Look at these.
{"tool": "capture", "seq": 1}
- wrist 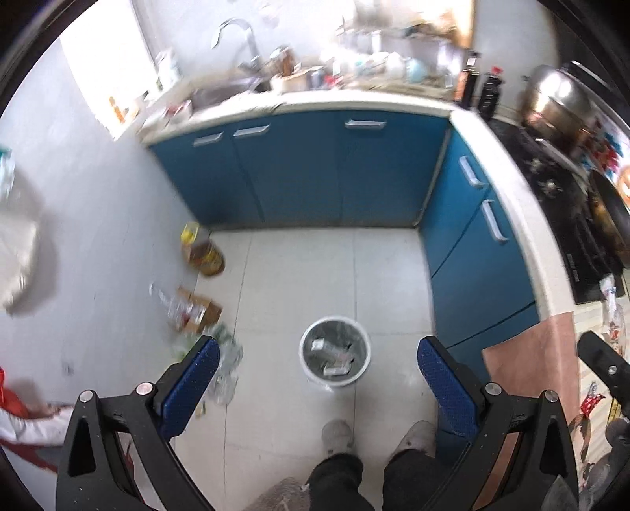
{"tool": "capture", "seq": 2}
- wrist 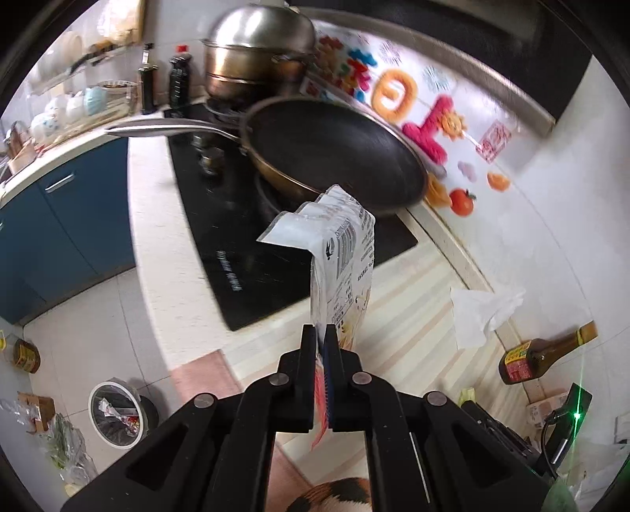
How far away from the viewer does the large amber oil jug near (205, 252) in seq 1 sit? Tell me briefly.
Maybe 112.0 cm.
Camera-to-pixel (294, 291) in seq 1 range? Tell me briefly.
Approximately 118.2 cm.
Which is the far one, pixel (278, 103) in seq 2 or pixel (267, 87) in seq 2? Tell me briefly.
Probably pixel (267, 87) in seq 2.
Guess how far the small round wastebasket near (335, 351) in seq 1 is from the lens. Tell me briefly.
Maybe 87.4 cm.
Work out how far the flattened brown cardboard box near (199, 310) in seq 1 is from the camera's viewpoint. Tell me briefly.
Estimated at 101.5 cm.
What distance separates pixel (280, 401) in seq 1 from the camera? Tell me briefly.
It's roughly 93.3 cm from the lens.
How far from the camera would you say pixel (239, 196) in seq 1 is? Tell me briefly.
About 109.7 cm.
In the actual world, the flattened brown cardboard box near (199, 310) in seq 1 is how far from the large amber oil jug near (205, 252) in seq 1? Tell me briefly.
approx 30.0 cm
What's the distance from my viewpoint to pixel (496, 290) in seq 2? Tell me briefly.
40.8 cm.
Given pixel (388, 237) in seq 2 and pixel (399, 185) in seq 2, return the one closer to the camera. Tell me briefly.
pixel (399, 185) in seq 2
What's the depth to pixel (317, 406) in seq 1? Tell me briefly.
Roughly 91.2 cm.
